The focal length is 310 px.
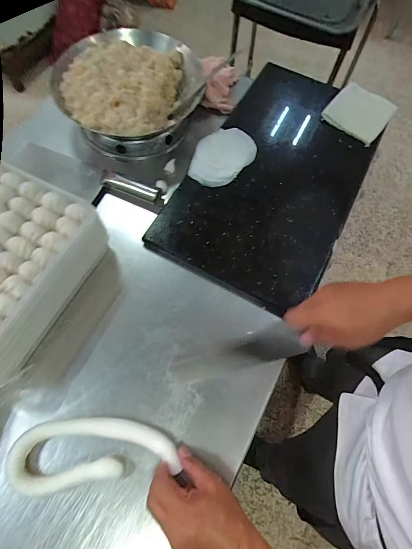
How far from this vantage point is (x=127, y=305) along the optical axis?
1.759 feet

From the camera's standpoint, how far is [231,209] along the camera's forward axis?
582 mm

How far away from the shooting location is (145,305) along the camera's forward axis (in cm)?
53.6

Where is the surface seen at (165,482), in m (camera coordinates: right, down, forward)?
(-0.050, 0.254, 0.381)

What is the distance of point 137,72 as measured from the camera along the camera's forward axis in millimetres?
615

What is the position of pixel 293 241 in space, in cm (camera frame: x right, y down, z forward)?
(15.7, -5.9, 56.2)

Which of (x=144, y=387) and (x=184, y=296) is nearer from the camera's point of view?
(x=144, y=387)

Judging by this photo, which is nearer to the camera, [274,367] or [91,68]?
[274,367]

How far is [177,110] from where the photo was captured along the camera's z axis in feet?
2.169

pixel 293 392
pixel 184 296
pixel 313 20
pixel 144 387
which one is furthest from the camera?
pixel 293 392

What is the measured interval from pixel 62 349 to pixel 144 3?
7.520 ft

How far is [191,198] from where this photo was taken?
1.955ft

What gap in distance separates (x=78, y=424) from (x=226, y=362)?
0.761 feet

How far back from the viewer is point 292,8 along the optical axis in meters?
0.938

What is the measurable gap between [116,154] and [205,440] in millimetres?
564

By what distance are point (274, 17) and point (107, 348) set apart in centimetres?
113.9

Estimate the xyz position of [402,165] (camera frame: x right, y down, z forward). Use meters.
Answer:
(1.081, -0.600, 1.721)

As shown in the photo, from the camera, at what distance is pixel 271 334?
0.503 m

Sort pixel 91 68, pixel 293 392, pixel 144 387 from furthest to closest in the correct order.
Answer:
pixel 293 392
pixel 91 68
pixel 144 387

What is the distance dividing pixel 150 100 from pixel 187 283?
1.191 ft

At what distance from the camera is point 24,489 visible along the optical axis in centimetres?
39.6

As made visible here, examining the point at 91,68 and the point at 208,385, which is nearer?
the point at 208,385

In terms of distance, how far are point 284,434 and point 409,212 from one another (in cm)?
130.7
